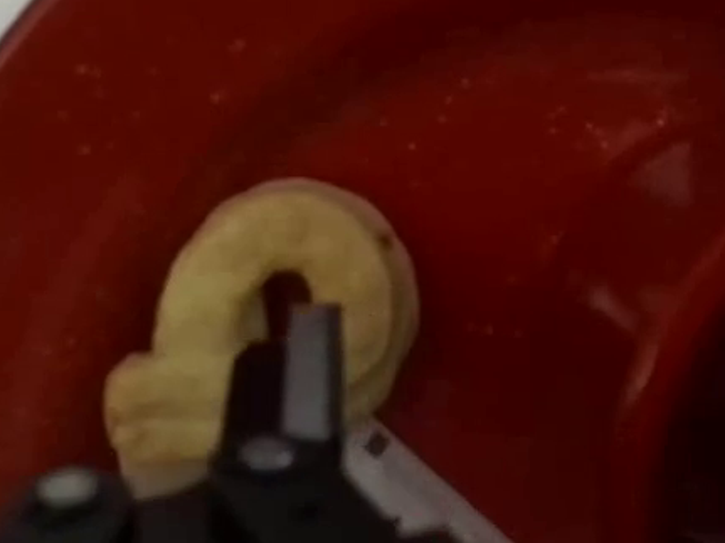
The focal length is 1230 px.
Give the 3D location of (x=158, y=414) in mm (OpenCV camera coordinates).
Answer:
(-32, 22, 193)

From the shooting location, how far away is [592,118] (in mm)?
196

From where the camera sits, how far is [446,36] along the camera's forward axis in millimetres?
193

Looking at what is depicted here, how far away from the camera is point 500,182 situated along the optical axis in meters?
0.201

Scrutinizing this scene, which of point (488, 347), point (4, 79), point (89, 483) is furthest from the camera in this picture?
point (488, 347)

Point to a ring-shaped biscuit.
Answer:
[369, 269]

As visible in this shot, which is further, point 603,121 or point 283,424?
point 603,121

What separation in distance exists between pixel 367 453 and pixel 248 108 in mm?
62

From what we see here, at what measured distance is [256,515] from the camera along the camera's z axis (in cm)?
11.7

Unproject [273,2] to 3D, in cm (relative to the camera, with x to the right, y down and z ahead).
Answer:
(-1.4, -4.1, 18.8)

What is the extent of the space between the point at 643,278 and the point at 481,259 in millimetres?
27

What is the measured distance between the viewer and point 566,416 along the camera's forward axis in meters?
0.209

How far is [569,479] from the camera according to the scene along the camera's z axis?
0.693ft

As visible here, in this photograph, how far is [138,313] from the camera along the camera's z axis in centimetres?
20.0

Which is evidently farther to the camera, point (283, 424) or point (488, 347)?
point (488, 347)

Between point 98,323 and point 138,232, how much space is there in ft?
0.054

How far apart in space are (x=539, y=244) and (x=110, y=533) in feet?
0.365

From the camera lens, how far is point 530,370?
0.690 feet
